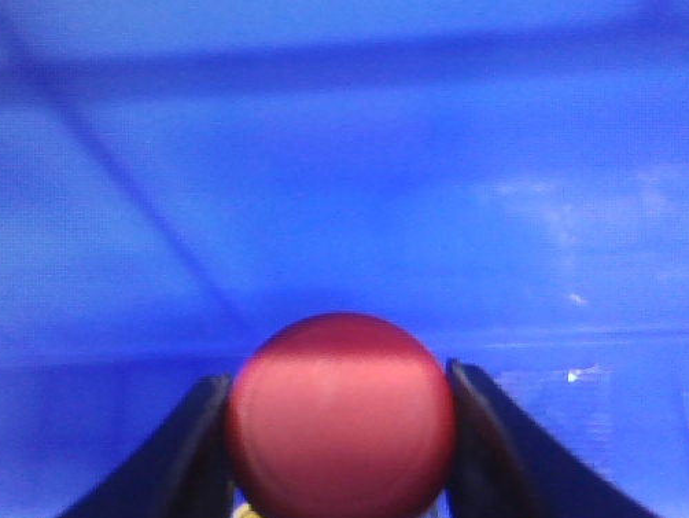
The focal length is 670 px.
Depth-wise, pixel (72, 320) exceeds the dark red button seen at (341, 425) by 8.0 centimeters.
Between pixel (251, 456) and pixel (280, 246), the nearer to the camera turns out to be pixel (251, 456).
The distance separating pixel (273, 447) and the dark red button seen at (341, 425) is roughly 1.1 centimeters.
